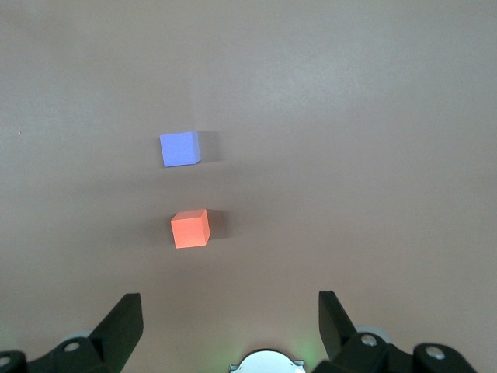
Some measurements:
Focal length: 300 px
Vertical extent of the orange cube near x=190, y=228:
2.3 inches
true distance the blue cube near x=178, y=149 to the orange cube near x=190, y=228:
6.2 inches
